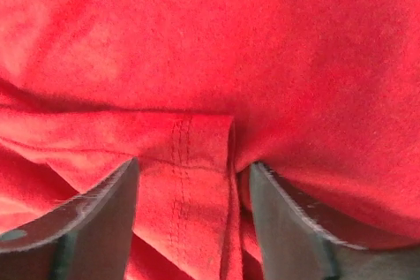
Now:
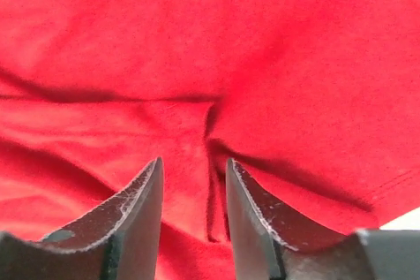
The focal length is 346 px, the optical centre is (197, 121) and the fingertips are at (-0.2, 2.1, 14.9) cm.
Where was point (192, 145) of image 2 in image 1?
[210, 170]
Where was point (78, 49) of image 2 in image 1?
[66, 49]
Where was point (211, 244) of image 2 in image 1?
out of view
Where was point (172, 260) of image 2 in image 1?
out of view
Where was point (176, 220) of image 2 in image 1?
[181, 260]
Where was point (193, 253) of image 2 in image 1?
out of view
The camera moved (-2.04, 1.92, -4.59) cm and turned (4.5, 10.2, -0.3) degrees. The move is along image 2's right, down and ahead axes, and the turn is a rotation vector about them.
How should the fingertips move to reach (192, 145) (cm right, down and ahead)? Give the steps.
In image 1: (210, 170)
Lens distortion: small
Corrected for the turn = (210, 170) rotated by (-4.5, -10.2, 0.3) degrees = (147, 199)
Shift in y = 199 - 145 = 54 px
Pixels from centre = 199 - 121 = 78 px
Depth = (focal length * move down - pixels from centre * move ahead) / shift = (346 * 1.92 - 78 * (-4.59)) / 54 = (664.32 - (-358.02)) / 54 = 1022.34 / 54 = 18.9 cm
Right of the camera = (x - centre x) * depth / focal length = (192 - 197) * 18.9 / 346 = -0.3 cm
Down from the camera = (y - centre y) * depth / focal length = (145 - 121) * 18.9 / 346 = 1.3 cm
Offset = (right, down, depth) - fingertips = (-0.3, 1.3, 18.9) - (-0.2, 2.1, 14.9) = (-0.1, -0.8, 4.0) cm
Between the fingers? no
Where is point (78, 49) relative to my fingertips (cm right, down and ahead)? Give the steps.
In image 1: (66, 49)
Lens distortion: small
Corrected for the turn = (66, 49) rotated by (-4.5, -10.2, 0.3) degrees = (-8, 71)
Shift in x = -8 - 78 = -86 px
Pixels from centre = -8 - 197 = -205 px
Depth = (focal length * move right - pixels from centre * move ahead) / shift = (346 * (-2.04) - (-205) * (-4.59)) / (-86) = (-705.84 - 940.95) / (-86) = -1646.79 / (-86) = 19.1 cm
Right of the camera = (x - centre x) * depth / focal length = (78 - 197) * 19.1 / 346 = -6.6 cm
Down from the camera = (y - centre y) * depth / focal length = (49 - 121) * 19.1 / 346 = -4.0 cm
Offset = (right, down, depth) - fingertips = (-6.6, -4.0, 19.1) - (-0.2, 2.1, 14.9) = (-6.4, -6.1, 4.2) cm
Between the fingers? no
